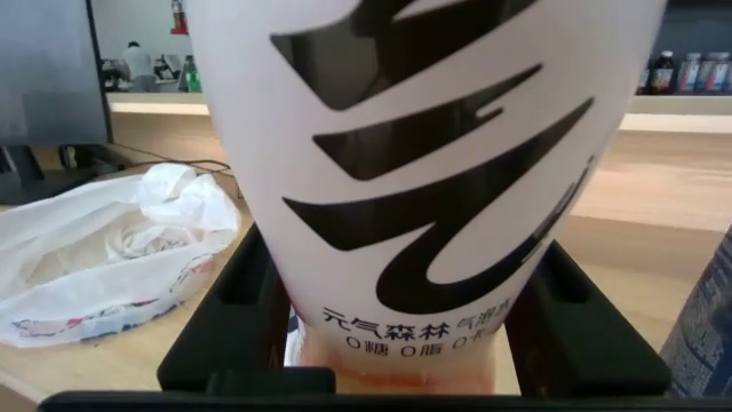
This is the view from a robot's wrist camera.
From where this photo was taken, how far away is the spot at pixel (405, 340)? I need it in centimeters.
Approx. 7.8 centimeters

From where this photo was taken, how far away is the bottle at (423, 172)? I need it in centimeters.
Approx. 5.3 centimeters

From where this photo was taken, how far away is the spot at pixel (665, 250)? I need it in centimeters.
Approx. 43.7 centimeters

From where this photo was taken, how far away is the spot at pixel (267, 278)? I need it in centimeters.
Approx. 8.6 centimeters

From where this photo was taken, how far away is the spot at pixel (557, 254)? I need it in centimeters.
Approx. 9.2 centimeters

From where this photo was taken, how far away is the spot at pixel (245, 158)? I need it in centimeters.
Approx. 6.1 centimeters

